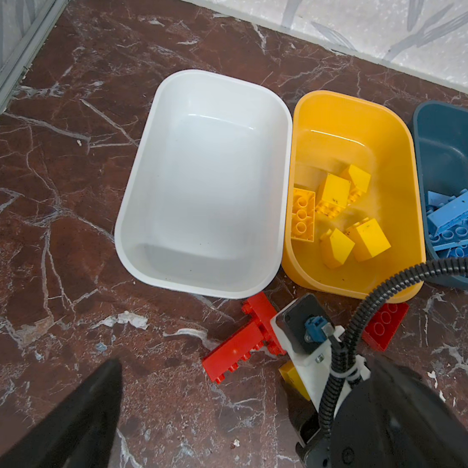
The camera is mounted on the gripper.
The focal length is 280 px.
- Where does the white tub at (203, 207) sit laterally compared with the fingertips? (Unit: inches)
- Left: 1.9 inches
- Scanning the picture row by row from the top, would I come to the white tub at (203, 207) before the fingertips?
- Yes
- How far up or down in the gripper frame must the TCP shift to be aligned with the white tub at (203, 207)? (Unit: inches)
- Down: 2.6 inches
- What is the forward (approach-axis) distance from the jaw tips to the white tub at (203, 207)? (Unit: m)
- 0.261 metres
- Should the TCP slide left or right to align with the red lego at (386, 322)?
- Right
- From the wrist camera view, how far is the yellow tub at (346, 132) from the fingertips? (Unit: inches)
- 15.7 inches
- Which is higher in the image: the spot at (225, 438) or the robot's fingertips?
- The robot's fingertips
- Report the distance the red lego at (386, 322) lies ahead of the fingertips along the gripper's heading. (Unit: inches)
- 7.2 inches
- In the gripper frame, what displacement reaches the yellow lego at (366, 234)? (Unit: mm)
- Right: 153 millimetres, down: 89 millimetres, forward: 240 millimetres
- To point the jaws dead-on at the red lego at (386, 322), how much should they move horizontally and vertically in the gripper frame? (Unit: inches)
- Right: 6.6 inches, down: 6.6 inches
